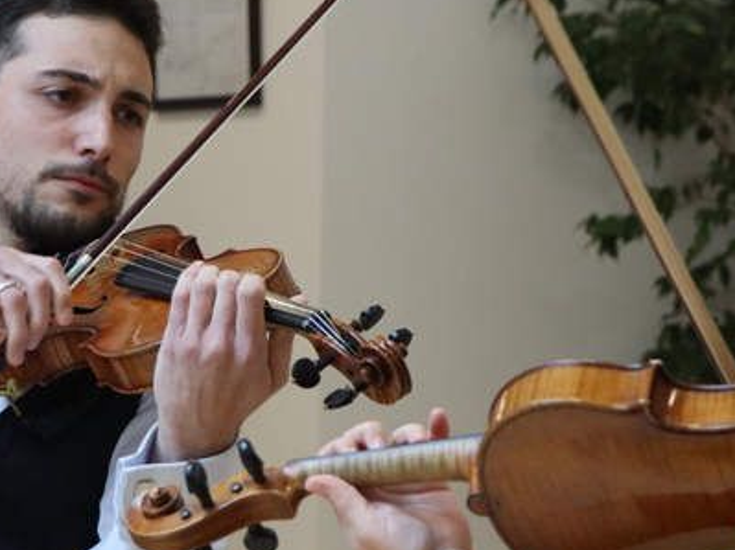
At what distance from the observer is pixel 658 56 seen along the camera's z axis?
167 inches

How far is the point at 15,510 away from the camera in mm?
1860

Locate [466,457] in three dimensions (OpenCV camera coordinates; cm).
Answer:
(7, 12, 136)

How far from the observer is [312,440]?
4091 mm

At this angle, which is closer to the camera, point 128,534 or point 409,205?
point 128,534

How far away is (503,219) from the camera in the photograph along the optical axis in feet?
14.3

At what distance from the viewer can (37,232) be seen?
76.7 inches

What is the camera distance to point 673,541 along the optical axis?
4.27 ft

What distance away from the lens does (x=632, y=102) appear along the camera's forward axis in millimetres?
4378

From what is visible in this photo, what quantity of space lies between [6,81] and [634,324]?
2723mm

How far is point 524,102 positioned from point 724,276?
1.88ft

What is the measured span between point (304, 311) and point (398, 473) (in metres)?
0.43

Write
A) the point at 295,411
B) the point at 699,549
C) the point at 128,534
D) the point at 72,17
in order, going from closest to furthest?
1. the point at 699,549
2. the point at 128,534
3. the point at 72,17
4. the point at 295,411

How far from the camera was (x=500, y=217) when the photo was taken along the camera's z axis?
171 inches

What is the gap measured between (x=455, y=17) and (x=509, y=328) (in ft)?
2.19

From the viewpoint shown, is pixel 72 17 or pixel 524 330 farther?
pixel 524 330

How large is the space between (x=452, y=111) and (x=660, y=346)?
27.5 inches

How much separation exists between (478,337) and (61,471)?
8.12 ft

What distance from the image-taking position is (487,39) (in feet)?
14.1

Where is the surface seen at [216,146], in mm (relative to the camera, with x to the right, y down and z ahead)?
(-320, -273, 4306)

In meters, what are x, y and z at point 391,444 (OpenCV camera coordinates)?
(0.02, 0.12, 1.45)

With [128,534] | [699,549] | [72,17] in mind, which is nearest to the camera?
[699,549]
